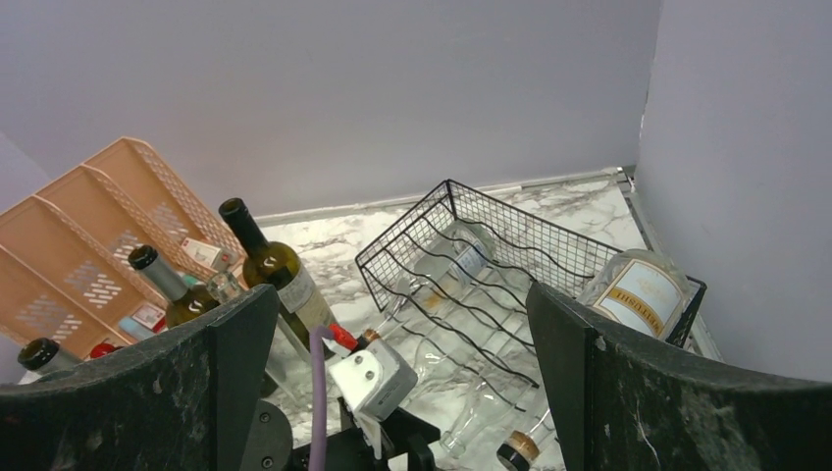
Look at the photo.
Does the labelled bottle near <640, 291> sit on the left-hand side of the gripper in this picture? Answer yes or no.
No

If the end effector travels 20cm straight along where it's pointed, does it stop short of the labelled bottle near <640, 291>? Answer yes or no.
No

